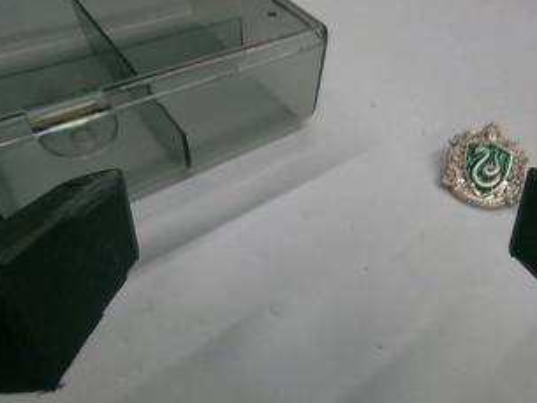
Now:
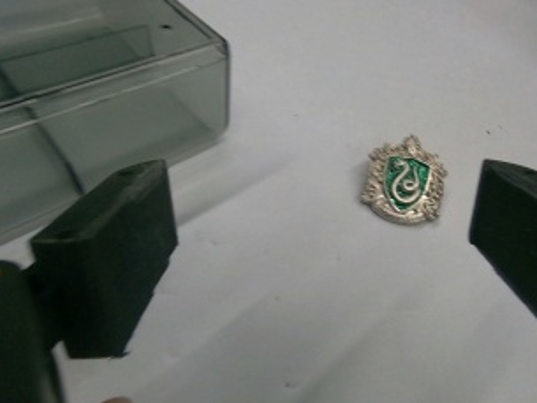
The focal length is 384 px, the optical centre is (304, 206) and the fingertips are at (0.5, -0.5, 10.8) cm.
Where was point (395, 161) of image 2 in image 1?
[476, 147]
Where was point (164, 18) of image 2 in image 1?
[263, 8]
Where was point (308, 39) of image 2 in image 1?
[384, 34]
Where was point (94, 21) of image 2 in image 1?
[183, 19]
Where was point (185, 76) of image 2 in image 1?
[274, 63]
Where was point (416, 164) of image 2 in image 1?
[497, 150]
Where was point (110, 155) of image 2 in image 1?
[204, 136]
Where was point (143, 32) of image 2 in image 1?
[236, 24]
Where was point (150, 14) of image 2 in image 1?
[247, 6]
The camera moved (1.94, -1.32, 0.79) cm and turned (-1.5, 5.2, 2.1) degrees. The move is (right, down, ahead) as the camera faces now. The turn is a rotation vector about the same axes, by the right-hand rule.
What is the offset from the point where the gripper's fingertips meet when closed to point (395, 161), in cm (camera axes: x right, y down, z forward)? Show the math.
In image 1: (476, 147)
Lens distortion: small
Without the rotation = (476, 147) rotated by (1.5, -5.2, -2.1) degrees = (434, 133)
Parallax in x = 434 - 395 = 39 px
Pixels from centre = 434 - 304 = 130 px
Depth = (focal length * move right - pixels from centre * move ahead) / parallax = (384 * 1.94 - 130 * 0.79) / 39 = (744.96 - 102.7) / 39 = 642.26 / 39 = 16.5 cm
Right of the camera = (x - centre x) * depth / focal length = (395 - 304) * 16.5 / 384 = 3.9 cm
Down from the camera = (y - centre y) * depth / focal length = (161 - 206) * 16.5 / 384 = -1.9 cm
From the fingertips = (right, down, depth) - fingertips = (3.9, -1.9, 16.5) - (0.5, -0.5, 10.8) = (3.4, -1.4, 5.7) cm
Would the fingertips close on that exact spot? no
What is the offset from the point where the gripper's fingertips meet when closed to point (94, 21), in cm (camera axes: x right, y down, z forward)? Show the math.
In image 1: (183, 19)
Lens distortion: small
Without the rotation = (183, 19) rotated by (1.5, -5.2, -2.1) degrees = (134, 5)
Parallax in x = 134 - 94 = 40 px
Pixels from centre = 134 - 304 = -170 px
Depth = (focal length * move right - pixels from centre * move ahead) / parallax = (384 * 1.94 - (-170) * 0.79) / 40 = (744.96 - (-134.3)) / 40 = 879.26 / 40 = 22.0 cm
Right of the camera: about -12.2 cm
Down from the camera: about -10.7 cm
From the fingertips = (right, down, depth) - fingertips = (-12.2, -10.7, 22.0) - (0.5, -0.5, 10.8) = (-12.7, -10.2, 11.2) cm
Would the fingertips close on that exact spot? no
